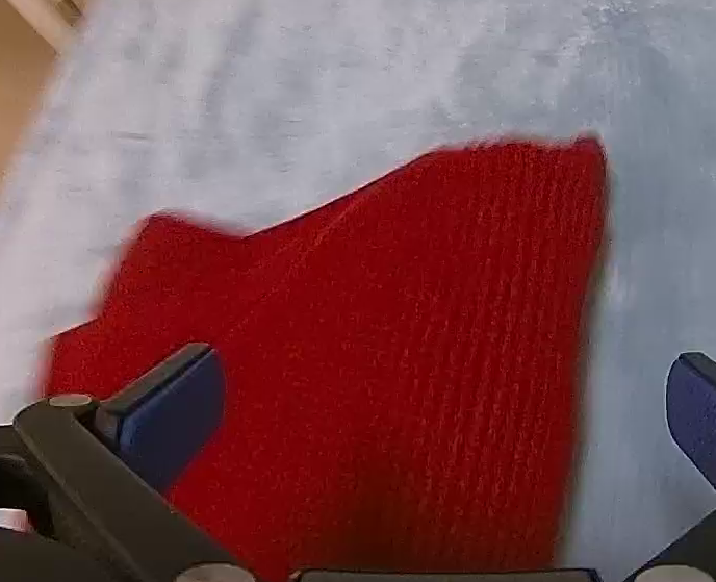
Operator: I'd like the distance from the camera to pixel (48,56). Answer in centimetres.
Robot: 111.0
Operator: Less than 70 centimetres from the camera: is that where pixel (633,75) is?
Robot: yep
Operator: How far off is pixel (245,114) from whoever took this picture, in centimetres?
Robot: 49.7
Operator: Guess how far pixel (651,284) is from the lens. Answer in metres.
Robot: 0.320
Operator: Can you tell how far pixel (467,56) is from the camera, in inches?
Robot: 16.9
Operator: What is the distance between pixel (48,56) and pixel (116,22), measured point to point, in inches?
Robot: 21.9
